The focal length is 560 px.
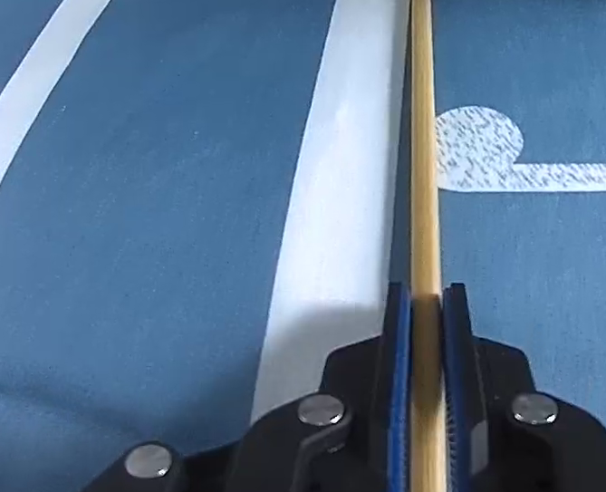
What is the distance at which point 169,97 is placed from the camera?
0.599 feet

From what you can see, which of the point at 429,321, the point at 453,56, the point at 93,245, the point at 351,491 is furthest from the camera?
the point at 453,56

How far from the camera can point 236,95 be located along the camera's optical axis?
179mm

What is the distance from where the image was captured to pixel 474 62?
174 millimetres

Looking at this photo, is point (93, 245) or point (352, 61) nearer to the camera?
point (93, 245)

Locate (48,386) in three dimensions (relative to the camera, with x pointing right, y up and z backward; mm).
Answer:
(-69, -39, -135)

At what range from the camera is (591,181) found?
0.144 meters

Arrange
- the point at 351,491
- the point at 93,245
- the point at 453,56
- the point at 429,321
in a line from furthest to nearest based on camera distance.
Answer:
the point at 453,56 → the point at 93,245 → the point at 429,321 → the point at 351,491

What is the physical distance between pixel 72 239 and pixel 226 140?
0.185 feet

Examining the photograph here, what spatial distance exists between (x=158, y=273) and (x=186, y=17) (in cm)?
11.3

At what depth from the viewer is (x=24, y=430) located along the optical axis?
0.424ft

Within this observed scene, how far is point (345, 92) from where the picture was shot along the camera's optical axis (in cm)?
17.3

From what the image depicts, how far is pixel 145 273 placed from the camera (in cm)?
14.9

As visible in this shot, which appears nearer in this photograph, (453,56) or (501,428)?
(501,428)

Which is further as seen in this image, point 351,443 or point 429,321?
point 429,321

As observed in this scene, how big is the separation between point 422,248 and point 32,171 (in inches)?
5.18

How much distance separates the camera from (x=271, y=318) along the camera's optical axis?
13.7 cm

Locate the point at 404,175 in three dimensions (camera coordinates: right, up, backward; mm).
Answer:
(28, 20, -154)

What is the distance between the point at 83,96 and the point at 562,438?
0.187m

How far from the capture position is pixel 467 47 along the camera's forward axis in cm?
17.8

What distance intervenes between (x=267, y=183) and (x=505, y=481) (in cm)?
11.0

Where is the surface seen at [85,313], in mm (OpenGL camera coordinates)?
(-60, -20, -145)

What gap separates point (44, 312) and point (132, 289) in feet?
0.094
